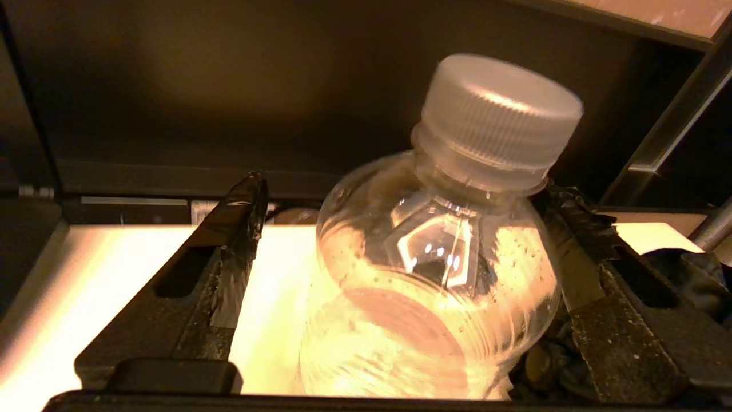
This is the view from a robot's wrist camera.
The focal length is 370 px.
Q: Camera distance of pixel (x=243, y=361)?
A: 218 mm
